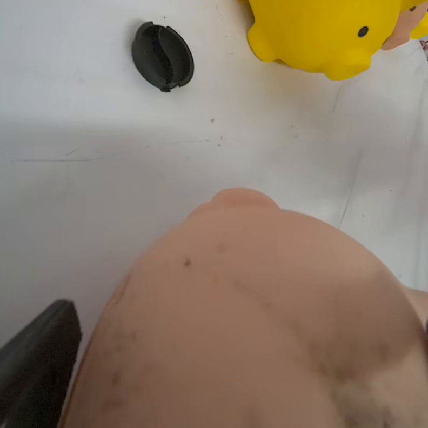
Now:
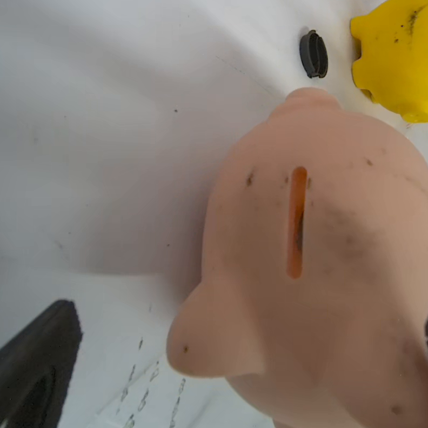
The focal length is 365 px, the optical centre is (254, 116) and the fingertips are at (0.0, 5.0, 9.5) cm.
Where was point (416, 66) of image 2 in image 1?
[318, 10]
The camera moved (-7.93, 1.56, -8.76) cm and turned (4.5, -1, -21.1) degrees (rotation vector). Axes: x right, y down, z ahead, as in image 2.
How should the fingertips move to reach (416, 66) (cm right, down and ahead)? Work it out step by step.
Same point in image 1: (318, 10)
Lens distortion: small
With the camera's turn undone = (318, 10) rotated by (-4.5, 1, 21.1) degrees = (352, 70)
Parallax in x = 352 - 416 = -64 px
Pixels from centre = 352 - 254 = 98 px
Depth = (focal length * move right - pixels from centre * move ahead) / parallax = (365 * (-7.93) - 98 * (-8.76)) / (-64) = (-2894.45 - (-858.48)) / (-64) = -2035.97 / (-64) = 31.8 cm
Right of the camera: about 14.1 cm
Down from the camera: about -4.0 cm
Offset = (right, down, depth) - fingertips = (14.1, -4.0, 31.8) - (0.0, 5.0, 9.5) = (14.1, -9.0, 22.3) cm
Between the fingers? no
